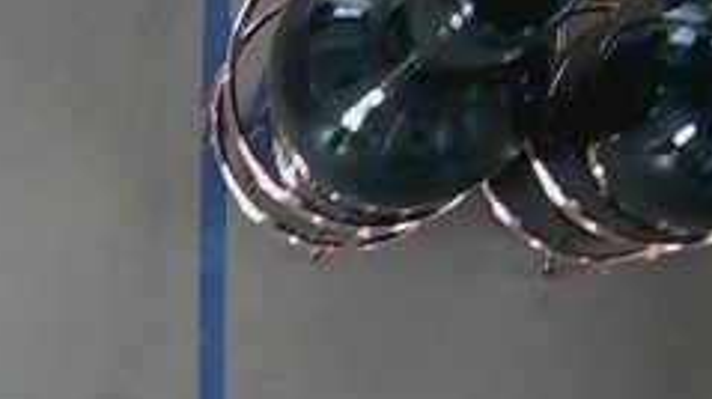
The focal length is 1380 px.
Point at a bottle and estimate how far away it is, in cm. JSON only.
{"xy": [448, 31], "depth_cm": 27.2}
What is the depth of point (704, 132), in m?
0.344
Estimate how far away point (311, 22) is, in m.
0.344
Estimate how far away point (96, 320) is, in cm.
51.0
